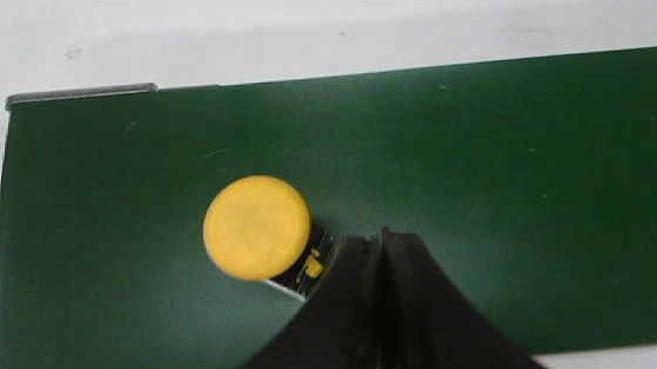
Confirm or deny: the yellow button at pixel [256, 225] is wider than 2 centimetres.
Yes
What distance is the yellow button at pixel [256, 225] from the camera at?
22.8 centimetres
